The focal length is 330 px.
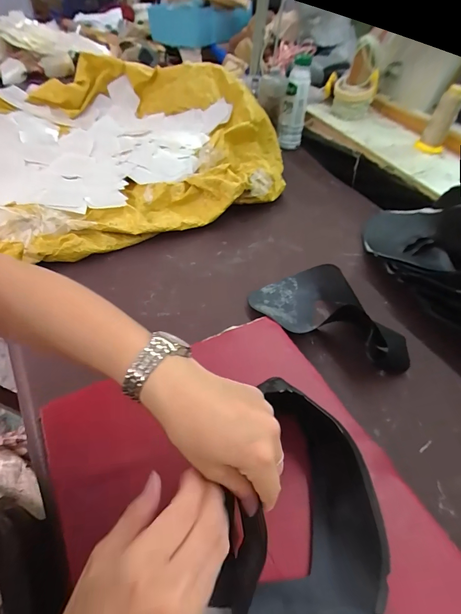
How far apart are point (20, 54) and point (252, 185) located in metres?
1.099

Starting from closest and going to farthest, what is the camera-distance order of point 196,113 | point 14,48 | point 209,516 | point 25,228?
point 209,516
point 25,228
point 196,113
point 14,48

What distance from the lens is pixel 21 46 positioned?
109.1cm

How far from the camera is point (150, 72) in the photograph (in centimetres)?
82.7

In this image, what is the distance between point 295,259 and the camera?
0.571 metres

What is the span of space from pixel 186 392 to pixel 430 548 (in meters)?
0.268

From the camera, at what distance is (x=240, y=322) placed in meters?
0.456

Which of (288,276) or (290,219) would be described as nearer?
(288,276)

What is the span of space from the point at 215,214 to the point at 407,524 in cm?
50.3

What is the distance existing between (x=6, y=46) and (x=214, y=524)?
5.129ft

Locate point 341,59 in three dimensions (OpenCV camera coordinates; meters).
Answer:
(0.342, -0.768, 1.017)

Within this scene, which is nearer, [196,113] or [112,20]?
[196,113]

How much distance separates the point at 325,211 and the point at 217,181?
0.912 ft

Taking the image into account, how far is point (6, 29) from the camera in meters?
1.112

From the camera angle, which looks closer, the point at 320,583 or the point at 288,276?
the point at 320,583

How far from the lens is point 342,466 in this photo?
12.41 inches

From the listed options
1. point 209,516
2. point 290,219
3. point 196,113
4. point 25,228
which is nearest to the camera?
point 209,516

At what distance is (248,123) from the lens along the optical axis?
0.677 meters

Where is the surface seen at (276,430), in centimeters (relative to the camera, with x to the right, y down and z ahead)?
(3.4, 9.0, 24.0)

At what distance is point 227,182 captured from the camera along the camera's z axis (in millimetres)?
585

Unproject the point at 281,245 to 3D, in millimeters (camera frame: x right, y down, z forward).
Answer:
(93, -111, 594)

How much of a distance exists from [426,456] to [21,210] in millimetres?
633

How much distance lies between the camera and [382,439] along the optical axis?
375 millimetres
